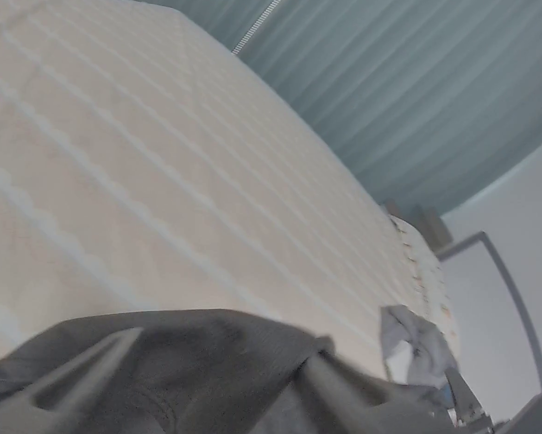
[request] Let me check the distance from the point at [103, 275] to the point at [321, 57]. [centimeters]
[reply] 134.9 cm
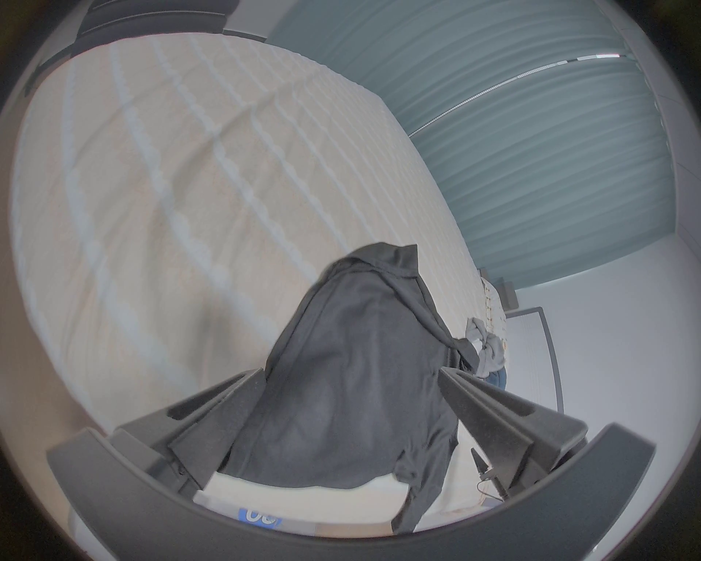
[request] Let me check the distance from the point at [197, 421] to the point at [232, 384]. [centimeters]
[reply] 2.9 cm
